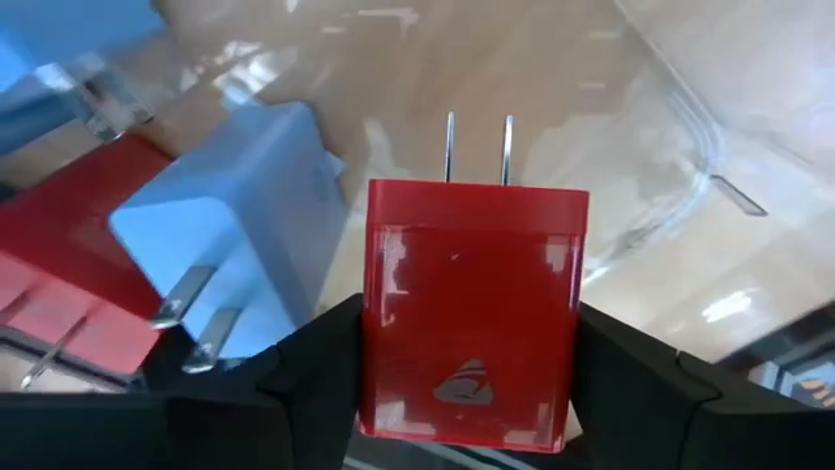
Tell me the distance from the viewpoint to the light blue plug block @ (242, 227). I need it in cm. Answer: 8.4 cm
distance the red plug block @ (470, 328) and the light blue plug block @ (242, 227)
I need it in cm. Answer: 5.0 cm
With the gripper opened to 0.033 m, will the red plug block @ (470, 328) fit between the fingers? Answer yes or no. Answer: no
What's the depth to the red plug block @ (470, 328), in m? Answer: 0.086 m
